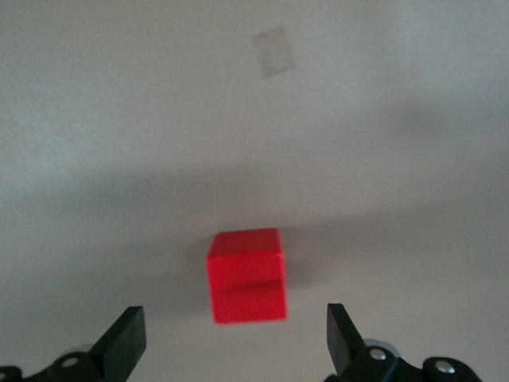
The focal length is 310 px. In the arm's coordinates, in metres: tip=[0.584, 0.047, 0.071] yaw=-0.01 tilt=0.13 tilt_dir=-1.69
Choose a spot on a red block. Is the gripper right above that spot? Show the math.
Red block: pixel (244, 259)
Where the gripper would land: (241, 277)
Offset right in the picture: about 0.002 m
Offset up in the picture: about 0.012 m
Picture right, in the arm's axes = (cos(yaw), sin(yaw)) = (cos(-0.01), sin(-0.01)) = (1.000, -0.010)
Picture up, in the arm's axes = (-sin(yaw), cos(yaw)) = (0.010, 1.000)
Move = offset right * picture right + offset up * picture up = 0.002 * (1.000, -0.010) + 0.012 * (0.010, 1.000) = (0.002, 0.012) m
Goal = tip + move = (0.584, 0.047) + (0.002, 0.012) = (0.586, 0.059) m
Distance to move = sqrt(0.002^2 + 0.012^2) = 0.012 m
Lined up (within 0.02 m)? 0.012 < 0.02, so yes
